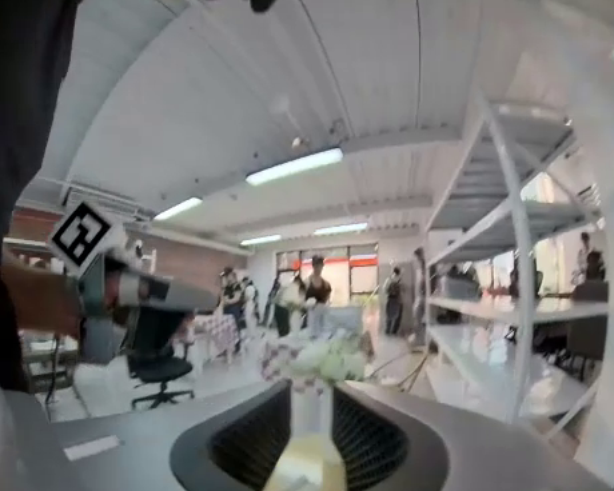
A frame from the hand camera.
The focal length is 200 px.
<question>From the camera, how far is the spot at column 151, row 218?</question>
<answer>About 12.0ft.</answer>
<question>So how far away from us is the spot at column 200, row 295 in this picture?</question>
<answer>About 0.7ft.</answer>
<question>Please compare the spot at column 188, row 231 and the spot at column 306, row 164 and say which is nearer to the camera.</question>
<answer>The spot at column 306, row 164.</answer>
<question>What distance is there between the spot at column 288, row 352 and the spot at column 200, row 295?</question>
<answer>About 4.1ft.</answer>
<question>Would the spot at column 288, row 352 be farther from the viewpoint than the spot at column 214, row 191?</question>
<answer>No.</answer>
